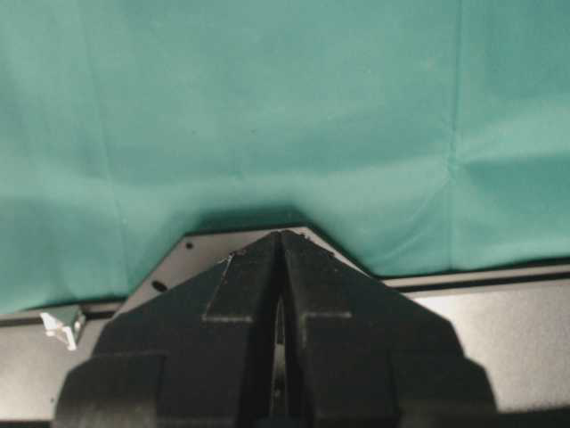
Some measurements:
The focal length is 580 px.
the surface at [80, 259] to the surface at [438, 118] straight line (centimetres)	24.3
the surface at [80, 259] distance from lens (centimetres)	37.5
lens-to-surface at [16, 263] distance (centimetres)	37.4
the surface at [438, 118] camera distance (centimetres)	35.1
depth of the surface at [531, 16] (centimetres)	33.0
